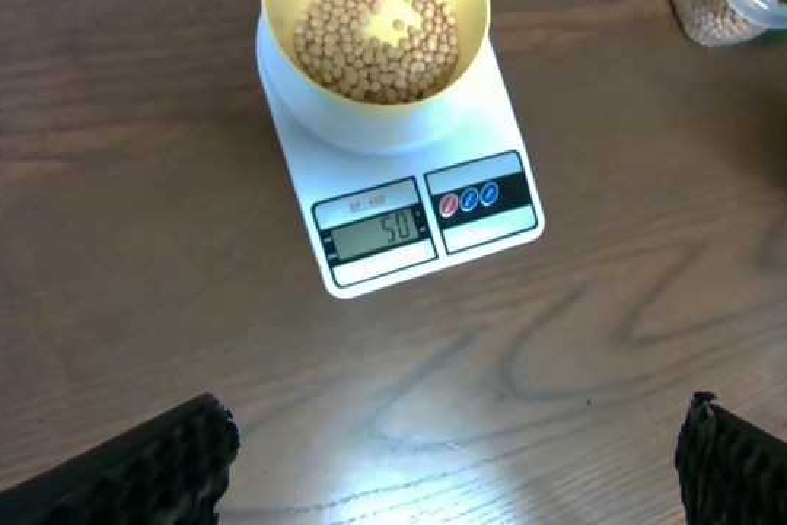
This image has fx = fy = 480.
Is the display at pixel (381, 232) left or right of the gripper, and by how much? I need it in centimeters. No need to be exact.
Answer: 5 left
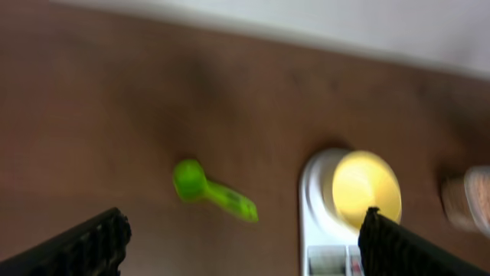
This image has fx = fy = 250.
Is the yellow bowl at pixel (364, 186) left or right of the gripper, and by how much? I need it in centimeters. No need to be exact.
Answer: 20 right
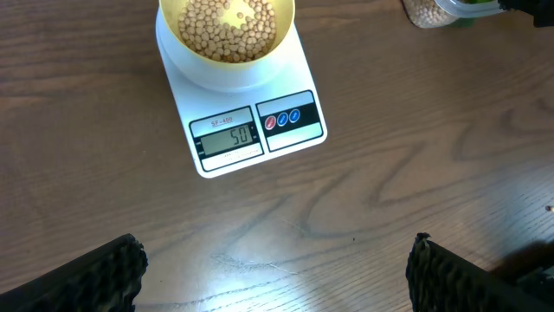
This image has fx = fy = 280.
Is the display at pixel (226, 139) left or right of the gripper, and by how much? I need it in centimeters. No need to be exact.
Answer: 6 left
